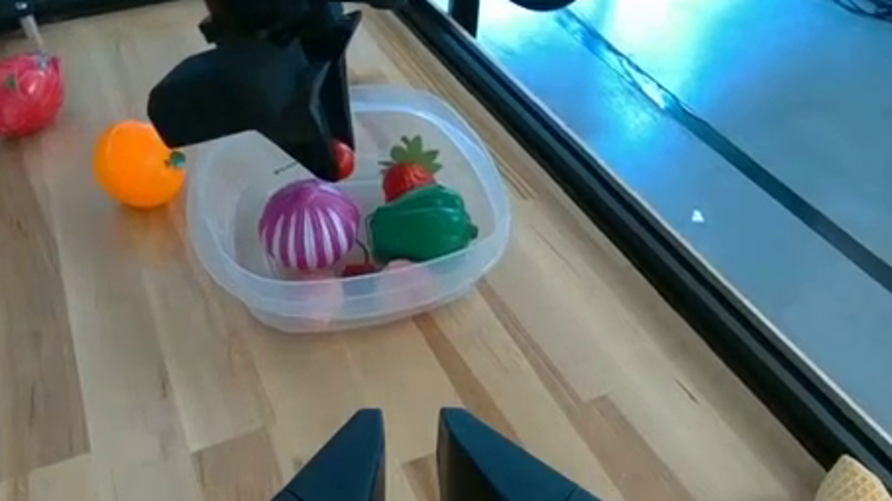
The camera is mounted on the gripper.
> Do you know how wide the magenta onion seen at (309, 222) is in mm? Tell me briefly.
Probably around 54 mm.
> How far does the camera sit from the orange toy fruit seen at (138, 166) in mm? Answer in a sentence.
I'd say 385 mm.
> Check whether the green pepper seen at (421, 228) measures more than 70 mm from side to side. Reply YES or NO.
NO.
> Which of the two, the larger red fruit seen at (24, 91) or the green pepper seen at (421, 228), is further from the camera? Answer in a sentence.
The larger red fruit, it's more distant.
